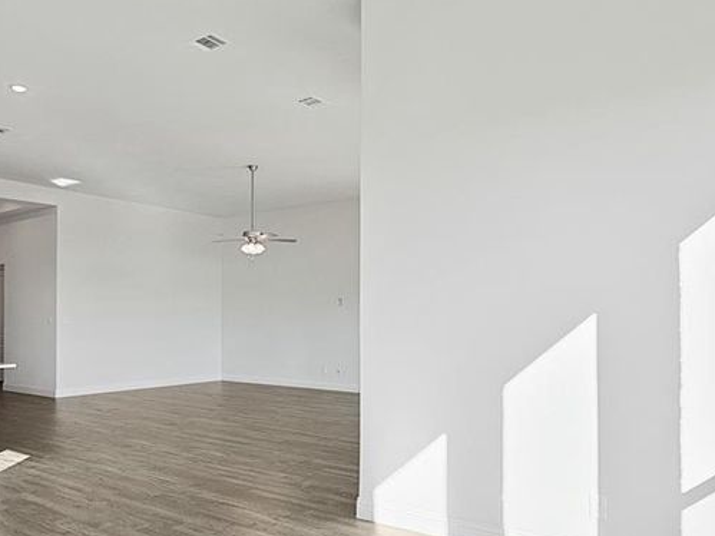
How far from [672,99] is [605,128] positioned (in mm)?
291

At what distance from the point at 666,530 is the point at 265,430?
4605 mm

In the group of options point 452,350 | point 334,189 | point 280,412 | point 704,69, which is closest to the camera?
point 704,69

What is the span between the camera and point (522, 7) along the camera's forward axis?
3.55 m

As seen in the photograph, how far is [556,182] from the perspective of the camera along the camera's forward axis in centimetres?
337

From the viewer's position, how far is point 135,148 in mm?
7571

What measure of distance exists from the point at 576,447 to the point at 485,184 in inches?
56.1

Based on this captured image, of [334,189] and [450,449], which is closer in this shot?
[450,449]

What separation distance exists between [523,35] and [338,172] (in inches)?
226

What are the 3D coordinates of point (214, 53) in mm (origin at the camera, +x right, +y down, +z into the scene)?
(-1106, -1618, 5002)

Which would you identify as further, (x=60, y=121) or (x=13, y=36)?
(x=60, y=121)

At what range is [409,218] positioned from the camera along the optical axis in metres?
3.83

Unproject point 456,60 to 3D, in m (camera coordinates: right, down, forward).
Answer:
(0.53, -1.13, 3.75)

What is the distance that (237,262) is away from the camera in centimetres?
1230

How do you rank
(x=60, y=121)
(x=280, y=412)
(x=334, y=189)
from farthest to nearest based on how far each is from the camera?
(x=334, y=189), (x=280, y=412), (x=60, y=121)

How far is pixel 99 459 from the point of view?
5280 mm

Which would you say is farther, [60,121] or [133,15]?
[60,121]

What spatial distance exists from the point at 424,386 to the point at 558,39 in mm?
1911

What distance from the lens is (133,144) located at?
738cm

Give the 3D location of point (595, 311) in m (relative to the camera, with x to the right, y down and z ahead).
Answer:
(1.13, 0.22, 3.23)

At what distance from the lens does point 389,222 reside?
3906mm

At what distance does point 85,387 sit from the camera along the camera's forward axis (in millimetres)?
9807

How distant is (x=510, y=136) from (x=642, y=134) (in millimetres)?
622
